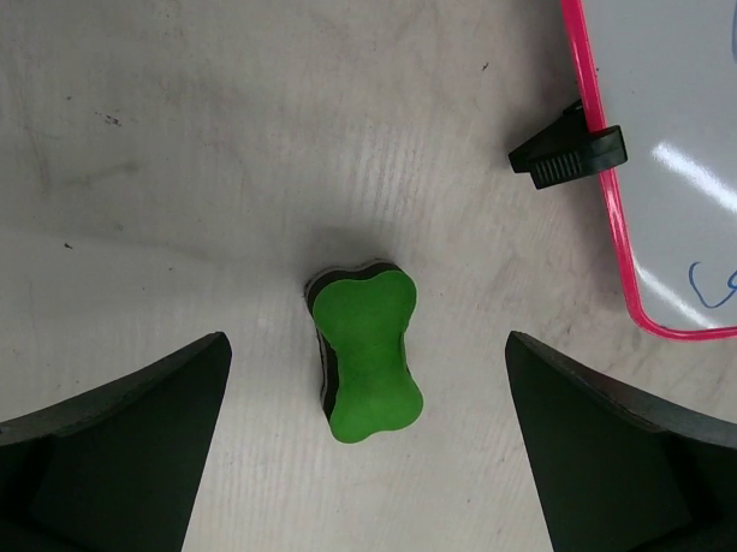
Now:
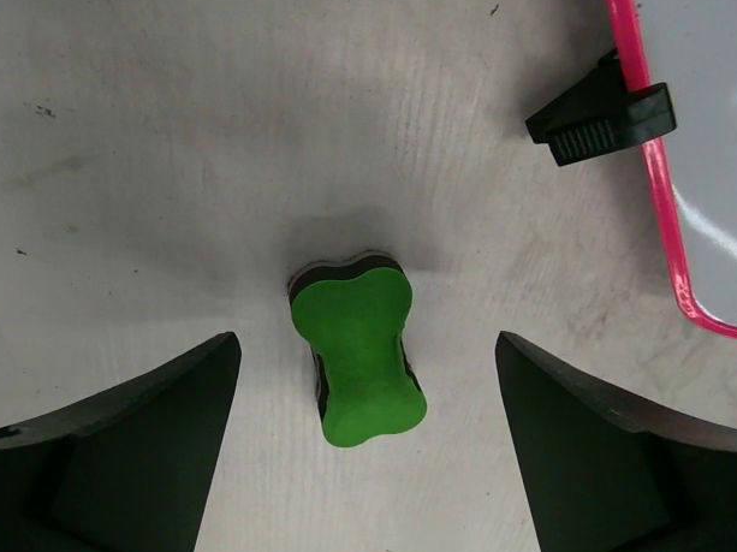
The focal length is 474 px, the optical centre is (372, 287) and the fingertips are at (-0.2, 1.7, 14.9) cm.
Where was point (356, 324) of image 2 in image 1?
[368, 321]
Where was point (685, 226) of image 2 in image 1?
[633, 246]
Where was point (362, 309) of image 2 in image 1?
[374, 307]
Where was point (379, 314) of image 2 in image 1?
[388, 312]
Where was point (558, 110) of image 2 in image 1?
[535, 145]
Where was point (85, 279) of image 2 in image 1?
[123, 275]
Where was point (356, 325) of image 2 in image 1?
[368, 322]
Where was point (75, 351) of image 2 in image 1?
[101, 346]
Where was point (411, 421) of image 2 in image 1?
[408, 418]
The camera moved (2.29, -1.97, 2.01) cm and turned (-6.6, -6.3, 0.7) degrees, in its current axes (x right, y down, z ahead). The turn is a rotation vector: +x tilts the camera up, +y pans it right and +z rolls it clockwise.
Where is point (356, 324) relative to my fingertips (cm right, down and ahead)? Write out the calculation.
Same point in image 1: (368, 321)
Lens distortion: small
Without the rotation = (368, 321) rotated by (6.6, 6.3, -0.7) degrees = (420, 266)
Parallax in x = 420 - 356 = 64 px
Pixels from centre = 420 - 372 = 48 px
Depth = (focal length * move right - pixels from centre * move ahead) / parallax = (474 * 2.29 - 48 * 2.01) / 64 = (1085.46 - 96.48) / 64 = 988.98 / 64 = 15.5 cm
Right of the camera = (x - centre x) * depth / focal length = (356 - 372) * 15.5 / 474 = -0.5 cm
Down from the camera = (y - centre y) * depth / focal length = (324 - 287) * 15.5 / 474 = 1.2 cm
Offset = (right, down, depth) - fingertips = (-0.5, 1.2, 15.5) - (-0.2, 1.7, 14.9) = (-0.3, -0.5, 0.6) cm
Would the fingertips close on that exact spot? maybe
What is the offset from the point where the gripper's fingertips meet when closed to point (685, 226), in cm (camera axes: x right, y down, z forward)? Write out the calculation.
Same point in image 1: (633, 246)
Lens distortion: small
Without the rotation = (633, 246) rotated by (6.6, 6.3, -0.7) degrees = (710, 181)
Parallax in y = 181 - 226 = -45 px
Pixels from centre = 181 - 287 = -106 px
Depth = (focal length * move down - pixels from centre * move ahead) / parallax = (474 * (-1.97) - (-106) * 2.01) / (-45) = (-933.78 - (-213.06)) / (-45) = -720.72 / (-45) = 16.0 cm
Right of the camera ~ 10.8 cm
Down from the camera ~ -2.1 cm
Offset = (right, down, depth) - fingertips = (10.8, -2.1, 16.0) - (-0.2, 1.7, 14.9) = (11.0, -3.8, 1.1) cm
Would the fingertips close on that exact spot? no
